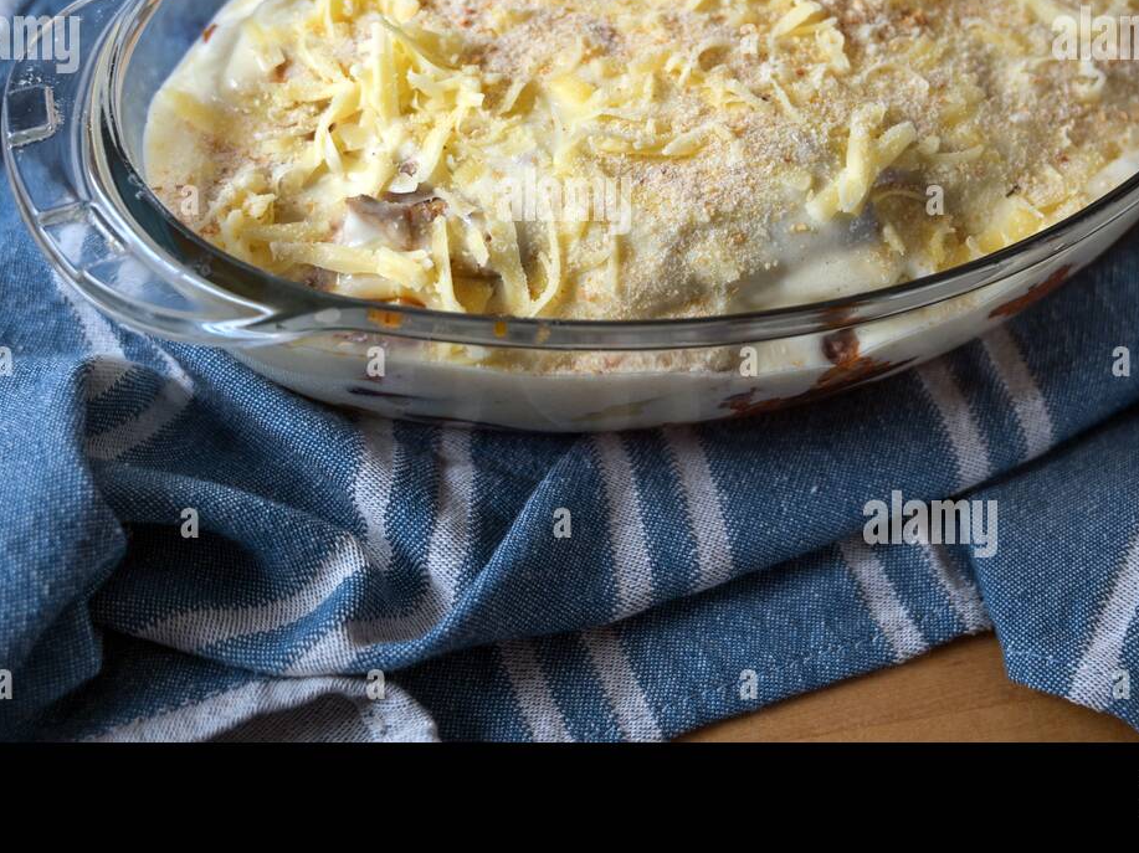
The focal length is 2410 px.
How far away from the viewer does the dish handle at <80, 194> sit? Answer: 22.9 inches
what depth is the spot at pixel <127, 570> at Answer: 22.9 inches
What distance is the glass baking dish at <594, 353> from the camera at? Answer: 22.5 inches
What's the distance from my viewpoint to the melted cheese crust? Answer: 24.1 inches
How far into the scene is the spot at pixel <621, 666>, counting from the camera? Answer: 23.3 inches
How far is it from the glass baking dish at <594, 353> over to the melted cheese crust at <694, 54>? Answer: 3.5 inches
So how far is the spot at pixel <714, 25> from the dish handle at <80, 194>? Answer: 6.6 inches
